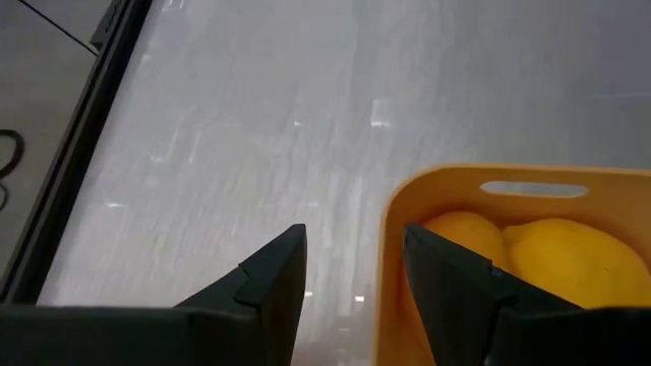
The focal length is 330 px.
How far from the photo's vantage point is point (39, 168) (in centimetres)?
150.4

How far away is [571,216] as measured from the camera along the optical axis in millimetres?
176

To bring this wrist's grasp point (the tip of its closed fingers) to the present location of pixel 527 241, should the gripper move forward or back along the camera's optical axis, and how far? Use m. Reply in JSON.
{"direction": "forward", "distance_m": 0.068}

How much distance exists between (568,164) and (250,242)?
0.764 feet

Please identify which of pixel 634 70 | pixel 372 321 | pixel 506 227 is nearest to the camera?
pixel 506 227

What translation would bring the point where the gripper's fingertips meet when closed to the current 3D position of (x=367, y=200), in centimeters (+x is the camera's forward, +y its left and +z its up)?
(13.4, -1.9, 0.8)

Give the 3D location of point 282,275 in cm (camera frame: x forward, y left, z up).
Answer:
(7.2, 1.0, -1.9)

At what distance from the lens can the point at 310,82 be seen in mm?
290

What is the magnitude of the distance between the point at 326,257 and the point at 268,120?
0.130 meters

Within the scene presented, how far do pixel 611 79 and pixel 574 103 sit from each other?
0.107 ft

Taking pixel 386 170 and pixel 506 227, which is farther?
pixel 386 170

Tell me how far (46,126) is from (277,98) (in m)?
1.876

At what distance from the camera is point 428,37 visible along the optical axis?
0.282 m

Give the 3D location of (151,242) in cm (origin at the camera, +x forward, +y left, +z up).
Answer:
(26.8, 14.5, -4.6)

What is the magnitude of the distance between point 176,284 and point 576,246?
0.859ft

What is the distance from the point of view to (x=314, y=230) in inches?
9.62

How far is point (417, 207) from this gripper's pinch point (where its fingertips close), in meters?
0.085

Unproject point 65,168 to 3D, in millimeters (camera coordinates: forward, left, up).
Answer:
(296, 239, 16)

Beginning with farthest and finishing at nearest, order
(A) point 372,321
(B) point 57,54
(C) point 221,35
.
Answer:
(B) point 57,54 > (C) point 221,35 > (A) point 372,321

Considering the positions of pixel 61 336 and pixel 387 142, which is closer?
pixel 61 336

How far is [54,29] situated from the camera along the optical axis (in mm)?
1843

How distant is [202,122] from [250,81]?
58mm

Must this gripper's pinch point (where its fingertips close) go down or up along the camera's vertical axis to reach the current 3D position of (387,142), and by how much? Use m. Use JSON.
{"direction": "up", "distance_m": 0.053}

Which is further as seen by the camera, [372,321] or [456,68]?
[456,68]

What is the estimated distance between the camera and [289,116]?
0.283 m

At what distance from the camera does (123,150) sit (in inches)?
12.13

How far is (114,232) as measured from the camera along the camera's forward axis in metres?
0.279
